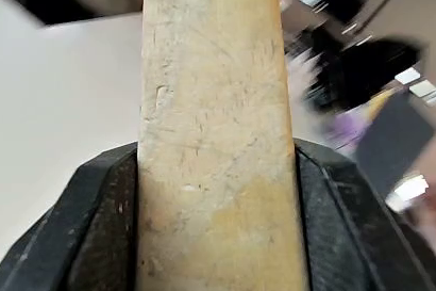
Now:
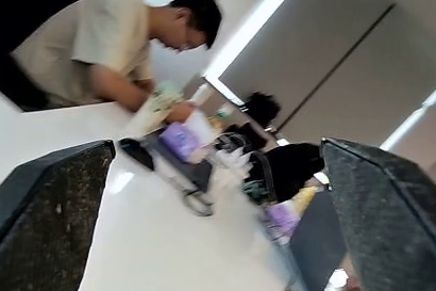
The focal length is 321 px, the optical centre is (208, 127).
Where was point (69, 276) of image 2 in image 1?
on the gripper
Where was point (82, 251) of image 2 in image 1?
on the gripper
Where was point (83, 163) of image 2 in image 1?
on the gripper
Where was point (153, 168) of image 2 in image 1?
hidden
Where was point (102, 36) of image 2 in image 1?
out of view
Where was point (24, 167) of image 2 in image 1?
on the gripper
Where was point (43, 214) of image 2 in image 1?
on the gripper
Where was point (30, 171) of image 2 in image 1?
on the gripper
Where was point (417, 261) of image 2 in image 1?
on the gripper
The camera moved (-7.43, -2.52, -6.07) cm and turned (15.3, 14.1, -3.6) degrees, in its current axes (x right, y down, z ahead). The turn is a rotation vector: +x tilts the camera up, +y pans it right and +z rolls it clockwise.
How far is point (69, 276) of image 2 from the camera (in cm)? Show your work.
In image 1: it moves with the camera, so can't triangulate
Depth ≈ 7.3 cm
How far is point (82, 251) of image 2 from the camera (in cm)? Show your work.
In image 1: it moves with the camera, so can't triangulate
Depth ≈ 7.9 cm
